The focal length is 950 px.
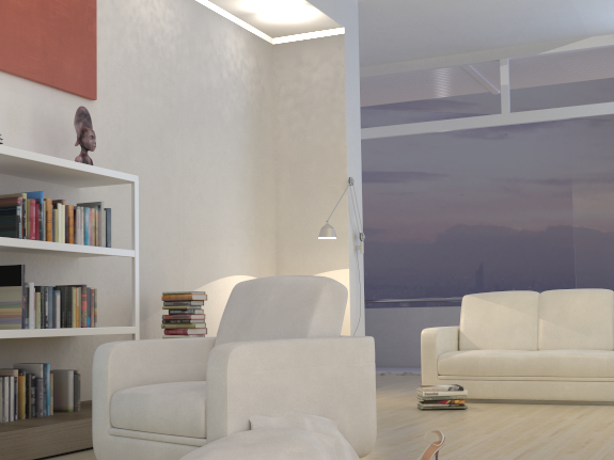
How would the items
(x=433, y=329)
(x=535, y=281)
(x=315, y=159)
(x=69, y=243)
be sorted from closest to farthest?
(x=69, y=243) → (x=433, y=329) → (x=315, y=159) → (x=535, y=281)

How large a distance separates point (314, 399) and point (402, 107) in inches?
492

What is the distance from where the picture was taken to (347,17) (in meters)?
8.55

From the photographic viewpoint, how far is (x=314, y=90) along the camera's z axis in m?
8.53

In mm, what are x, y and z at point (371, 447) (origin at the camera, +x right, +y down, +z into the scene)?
(277, 942, 4074)

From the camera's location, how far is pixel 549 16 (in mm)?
9367

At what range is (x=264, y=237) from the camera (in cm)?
837

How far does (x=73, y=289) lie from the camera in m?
5.32

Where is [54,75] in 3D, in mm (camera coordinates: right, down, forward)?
(-1549, -951, 5841)

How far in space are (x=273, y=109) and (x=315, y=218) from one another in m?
1.10

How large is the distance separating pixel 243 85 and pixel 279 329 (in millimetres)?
4382

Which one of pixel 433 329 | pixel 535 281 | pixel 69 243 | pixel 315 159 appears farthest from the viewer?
pixel 535 281

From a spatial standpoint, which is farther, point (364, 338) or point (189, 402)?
point (364, 338)

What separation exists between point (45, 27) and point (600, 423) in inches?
163

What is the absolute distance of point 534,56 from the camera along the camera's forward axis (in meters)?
10.4

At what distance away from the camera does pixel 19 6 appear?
5.59 meters

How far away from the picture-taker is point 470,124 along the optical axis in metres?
10.6

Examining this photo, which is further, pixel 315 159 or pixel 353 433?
pixel 315 159

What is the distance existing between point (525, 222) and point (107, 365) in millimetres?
12650

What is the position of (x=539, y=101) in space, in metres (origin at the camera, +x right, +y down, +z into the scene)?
(4.07, -2.24, 16.61)

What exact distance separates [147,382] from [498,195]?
12.3 m

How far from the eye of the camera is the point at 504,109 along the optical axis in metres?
10.4

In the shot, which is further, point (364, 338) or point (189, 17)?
point (189, 17)
